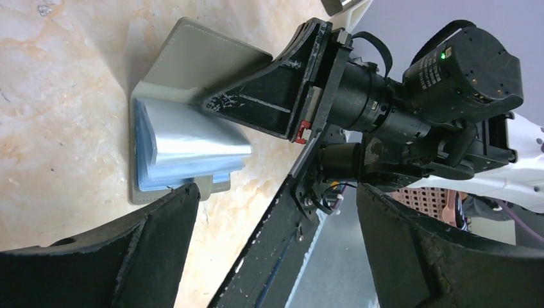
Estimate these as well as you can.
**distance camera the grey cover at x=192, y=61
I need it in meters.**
0.205 m

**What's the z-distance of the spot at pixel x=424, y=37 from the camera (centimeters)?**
56.0 cm

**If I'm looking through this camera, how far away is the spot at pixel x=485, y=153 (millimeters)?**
260 mm

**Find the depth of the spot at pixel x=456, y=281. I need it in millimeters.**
66 mm

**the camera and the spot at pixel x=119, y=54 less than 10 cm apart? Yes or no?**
no

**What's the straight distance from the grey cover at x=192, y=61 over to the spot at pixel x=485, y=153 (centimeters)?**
27.5 cm

